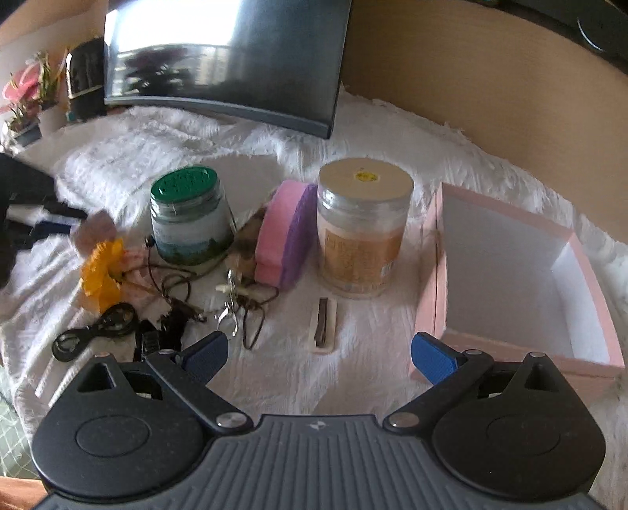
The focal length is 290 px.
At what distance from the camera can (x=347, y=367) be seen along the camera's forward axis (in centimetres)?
19.9

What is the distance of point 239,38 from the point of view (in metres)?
0.288

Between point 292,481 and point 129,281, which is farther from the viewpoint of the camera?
point 129,281

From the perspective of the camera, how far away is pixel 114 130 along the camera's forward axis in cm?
41.3

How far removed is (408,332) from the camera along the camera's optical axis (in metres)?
0.228

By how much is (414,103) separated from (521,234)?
211 mm

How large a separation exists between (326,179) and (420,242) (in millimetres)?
148

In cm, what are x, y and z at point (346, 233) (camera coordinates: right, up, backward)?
(1.9, 2.4, -20.4)

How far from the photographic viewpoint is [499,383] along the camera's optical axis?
0.245ft

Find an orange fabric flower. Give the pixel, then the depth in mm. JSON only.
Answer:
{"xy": [102, 271], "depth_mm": 211}

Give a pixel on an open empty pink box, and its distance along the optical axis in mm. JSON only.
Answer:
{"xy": [436, 310], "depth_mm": 188}

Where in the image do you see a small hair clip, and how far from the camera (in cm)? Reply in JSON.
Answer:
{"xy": [324, 326], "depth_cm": 22.5}

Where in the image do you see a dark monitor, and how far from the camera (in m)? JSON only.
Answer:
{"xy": [224, 59], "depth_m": 0.317}

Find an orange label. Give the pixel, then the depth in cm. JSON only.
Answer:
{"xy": [359, 258], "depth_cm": 21.5}

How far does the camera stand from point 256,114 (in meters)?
0.338

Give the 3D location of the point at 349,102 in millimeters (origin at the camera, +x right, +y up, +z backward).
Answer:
(40, 223, -348)

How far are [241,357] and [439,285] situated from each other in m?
0.155

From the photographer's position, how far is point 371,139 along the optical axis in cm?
35.8

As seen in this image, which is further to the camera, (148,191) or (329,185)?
(148,191)

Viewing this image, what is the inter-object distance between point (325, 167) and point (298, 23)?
201 millimetres

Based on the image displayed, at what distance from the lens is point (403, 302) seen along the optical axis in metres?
0.250

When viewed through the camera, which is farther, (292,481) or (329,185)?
(329,185)

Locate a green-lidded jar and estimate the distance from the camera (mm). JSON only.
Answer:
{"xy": [188, 220], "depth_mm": 220}
